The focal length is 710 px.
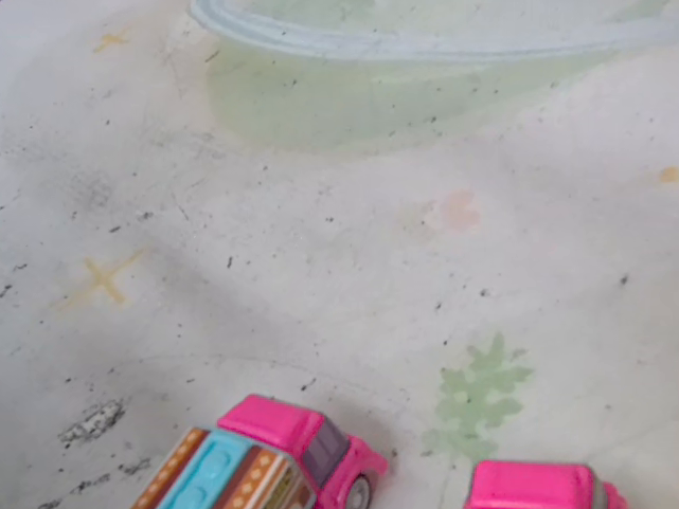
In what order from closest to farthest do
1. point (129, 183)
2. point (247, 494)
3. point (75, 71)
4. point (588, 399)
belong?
point (247, 494), point (588, 399), point (129, 183), point (75, 71)

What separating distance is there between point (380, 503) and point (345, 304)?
6.2 centimetres

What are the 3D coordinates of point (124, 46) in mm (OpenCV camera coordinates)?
(-100, -90, 384)

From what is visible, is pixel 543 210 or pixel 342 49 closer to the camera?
pixel 543 210

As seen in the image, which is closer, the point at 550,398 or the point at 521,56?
the point at 550,398

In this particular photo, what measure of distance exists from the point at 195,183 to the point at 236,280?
0.060 metres

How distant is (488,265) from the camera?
19.0 centimetres

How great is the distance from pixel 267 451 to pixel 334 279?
8.4 centimetres

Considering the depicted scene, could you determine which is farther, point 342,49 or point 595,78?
point 342,49

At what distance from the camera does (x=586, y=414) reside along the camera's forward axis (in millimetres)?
146

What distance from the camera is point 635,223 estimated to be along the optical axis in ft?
0.597

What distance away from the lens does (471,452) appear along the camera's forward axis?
15.0 cm

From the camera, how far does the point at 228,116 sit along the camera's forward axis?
298 mm

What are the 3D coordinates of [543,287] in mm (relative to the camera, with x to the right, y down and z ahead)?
(52, 9, 177)

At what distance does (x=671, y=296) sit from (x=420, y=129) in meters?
0.110

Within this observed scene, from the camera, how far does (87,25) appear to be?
41.9 centimetres

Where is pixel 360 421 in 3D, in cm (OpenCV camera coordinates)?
(0.6, 3.8, 16.7)

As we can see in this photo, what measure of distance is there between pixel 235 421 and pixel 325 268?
3.14 inches

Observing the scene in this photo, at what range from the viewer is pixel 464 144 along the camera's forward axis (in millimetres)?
232

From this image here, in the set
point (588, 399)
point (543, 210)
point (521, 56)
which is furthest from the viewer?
point (521, 56)

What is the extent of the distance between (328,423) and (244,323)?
2.87 inches

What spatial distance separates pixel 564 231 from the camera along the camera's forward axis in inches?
7.43

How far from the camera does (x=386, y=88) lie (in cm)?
27.3
